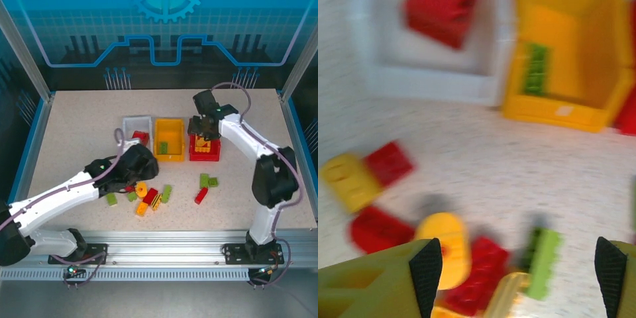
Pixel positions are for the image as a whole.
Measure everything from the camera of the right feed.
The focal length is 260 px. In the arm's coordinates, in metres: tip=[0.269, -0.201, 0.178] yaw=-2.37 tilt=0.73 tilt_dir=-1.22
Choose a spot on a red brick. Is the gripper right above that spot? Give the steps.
Red brick: at (439, 20)
Going straight down, the gripper lands at: (463, 226)
Gap right in the image ≈ -0.031 m
Gap up in the image ≈ 0.195 m
Image right, in the arm's axes = (cos(yaw), sin(yaw)) = (cos(-2.37), sin(-2.37)) = (-0.717, -0.697)
Image up, in the arm's axes = (-sin(yaw), cos(yaw)) = (0.697, -0.717)
Move = gap right × image right + gap up × image up = -0.031 × (-0.717, -0.697) + 0.195 × (0.697, -0.717) = (0.158, -0.118) m
Target = tip + move = (0.269, -0.201) + (0.158, -0.118) = (0.427, -0.319) m
Distance to move = √(0.158² + (-0.118)²) = 0.197 m
Lined up (within 0.02 m)? 0.197 ≥ 0.02, so no
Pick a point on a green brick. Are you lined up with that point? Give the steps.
Green brick: at (542, 262)
Going straight down, the gripper lands at: (463, 226)
Gap right in the image ≈ 0.075 m
Gap up in the image ≈ -0.035 m
Image right, in the arm's axes = (cos(yaw), sin(yaw)) = (cos(-2.37), sin(-2.37)) = (-0.717, -0.697)
Image up, in the arm's axes = (-sin(yaw), cos(yaw)) = (0.697, -0.717)
Move = gap right × image right + gap up × image up = 0.075 × (-0.717, -0.697) + (-0.035) × (0.697, -0.717) = (-0.078, -0.027) m
Target = tip + move = (0.269, -0.201) + (-0.078, -0.027) = (0.191, -0.228) m
Distance to move = √((-0.078)² + (-0.027)²) = 0.083 m
Lined up (within 0.02 m)? 0.083 ≥ 0.02, so no
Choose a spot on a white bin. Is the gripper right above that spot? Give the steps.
White bin: at (430, 83)
Going straight down, the gripper lands at: (463, 226)
Gap right in the image ≈ -0.036 m
Gap up in the image ≈ 0.125 m
Image right, in the arm's axes = (cos(yaw), sin(yaw)) = (cos(-2.37), sin(-2.37)) = (-0.717, -0.697)
Image up, in the arm's axes = (-sin(yaw), cos(yaw)) = (0.697, -0.717)
Move = gap right × image right + gap up × image up = -0.036 × (-0.717, -0.697) + 0.125 × (0.697, -0.717) = (0.113, -0.065) m
Target = tip + move = (0.269, -0.201) + (0.113, -0.065) = (0.382, -0.266) m
Distance to move = √(0.113² + (-0.065)²) = 0.130 m
Lined up (within 0.02 m)? 0.130 ≥ 0.02, so no
